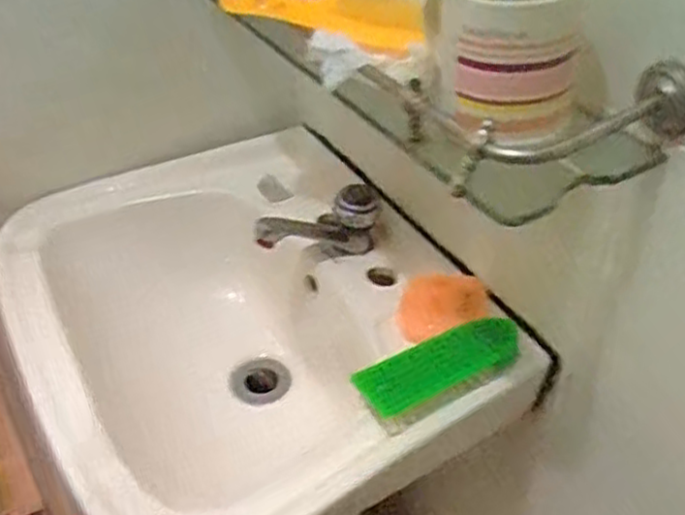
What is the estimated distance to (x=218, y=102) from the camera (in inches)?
41.06

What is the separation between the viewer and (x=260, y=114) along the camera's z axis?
106.2cm

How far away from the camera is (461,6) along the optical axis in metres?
0.40

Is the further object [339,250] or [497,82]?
[339,250]

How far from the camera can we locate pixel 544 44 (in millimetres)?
402

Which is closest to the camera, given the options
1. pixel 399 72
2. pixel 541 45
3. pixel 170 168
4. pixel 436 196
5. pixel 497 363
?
pixel 541 45

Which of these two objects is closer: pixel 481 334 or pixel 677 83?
pixel 677 83

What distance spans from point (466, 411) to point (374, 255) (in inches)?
8.85

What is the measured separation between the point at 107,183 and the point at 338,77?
413 millimetres

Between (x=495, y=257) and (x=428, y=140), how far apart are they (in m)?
0.18

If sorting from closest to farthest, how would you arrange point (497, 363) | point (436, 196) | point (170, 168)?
point (497, 363)
point (436, 196)
point (170, 168)

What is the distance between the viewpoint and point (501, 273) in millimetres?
619

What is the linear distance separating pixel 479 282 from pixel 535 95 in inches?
9.26

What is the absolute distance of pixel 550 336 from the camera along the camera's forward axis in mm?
603

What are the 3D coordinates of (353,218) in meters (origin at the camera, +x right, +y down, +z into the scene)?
(0.010, -0.037, 0.703)

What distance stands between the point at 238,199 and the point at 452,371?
1.238 ft

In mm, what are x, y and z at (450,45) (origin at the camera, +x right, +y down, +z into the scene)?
(63, -124, 429)

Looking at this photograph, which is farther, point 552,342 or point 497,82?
point 552,342

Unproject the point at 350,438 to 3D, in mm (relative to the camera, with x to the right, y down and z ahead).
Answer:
(6, 138, 561)

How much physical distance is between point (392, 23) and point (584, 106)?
16.2 centimetres

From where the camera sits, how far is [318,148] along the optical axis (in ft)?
2.89

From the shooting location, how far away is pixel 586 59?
1.392 feet

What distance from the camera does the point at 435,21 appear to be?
1.526 ft
